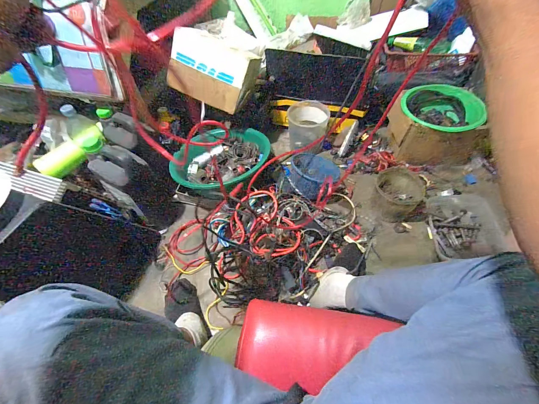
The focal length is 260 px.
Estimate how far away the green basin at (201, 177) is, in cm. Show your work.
Opposite edges: (169, 162), (266, 160)
Actual size ≈ 35.8 cm
Size in pixels = √((266 − 169)² + (162 − 160)²) = 97 px
Distance from the camera = focal length × actual size / size in pixels = 260 × 35.8 / 97 = 96.0 cm
